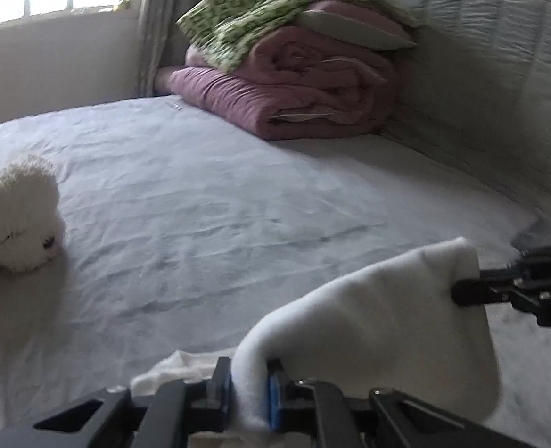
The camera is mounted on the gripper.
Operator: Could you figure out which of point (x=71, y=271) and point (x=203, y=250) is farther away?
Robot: point (x=203, y=250)
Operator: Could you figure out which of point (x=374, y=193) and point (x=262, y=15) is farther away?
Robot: point (x=262, y=15)
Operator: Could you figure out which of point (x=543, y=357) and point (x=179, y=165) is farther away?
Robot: point (x=179, y=165)
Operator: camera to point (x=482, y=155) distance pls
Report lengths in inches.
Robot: 32.7
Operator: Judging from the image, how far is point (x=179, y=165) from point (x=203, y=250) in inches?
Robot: 11.5
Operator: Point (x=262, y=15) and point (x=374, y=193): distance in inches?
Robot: 22.8
